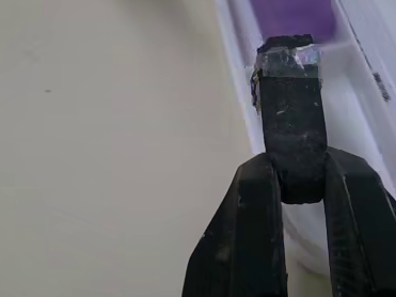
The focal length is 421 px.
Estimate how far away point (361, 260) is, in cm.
6.4
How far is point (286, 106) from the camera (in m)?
0.099
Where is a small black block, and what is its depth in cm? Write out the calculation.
Location: (295, 115)
Edges: (282, 36), (297, 203)
Size in the image = sqrt((297 - 282)^2 + (203 - 36)^2) = 168 px
True size: about 4.2 cm
Distance from the camera = focal length * true size / size in the image = 421 * 4.2 / 168 = 10.5 cm
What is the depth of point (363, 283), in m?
0.062
